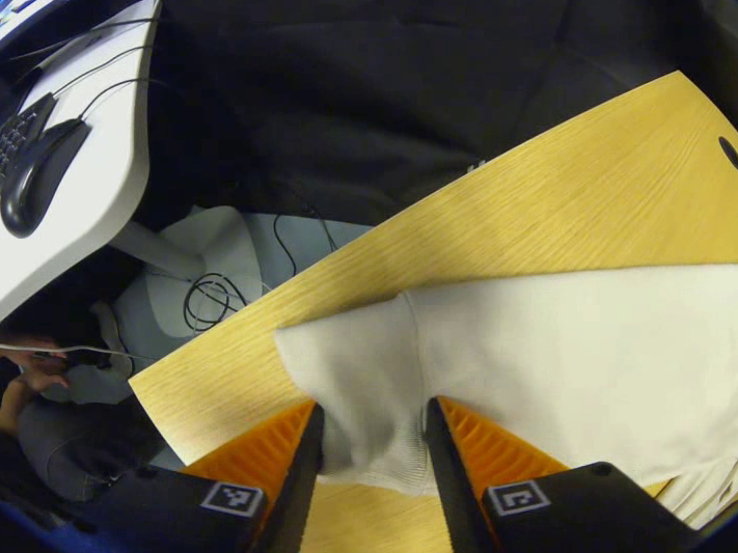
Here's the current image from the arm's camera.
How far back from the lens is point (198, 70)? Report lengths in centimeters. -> 52.4 centimeters
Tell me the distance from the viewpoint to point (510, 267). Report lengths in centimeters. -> 15.7 centimeters
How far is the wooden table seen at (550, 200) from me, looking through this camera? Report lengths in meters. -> 0.165 meters
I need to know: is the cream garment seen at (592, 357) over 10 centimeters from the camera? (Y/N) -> Y
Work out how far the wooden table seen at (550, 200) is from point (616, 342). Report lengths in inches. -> 4.0 inches
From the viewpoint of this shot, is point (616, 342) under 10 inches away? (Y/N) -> Y
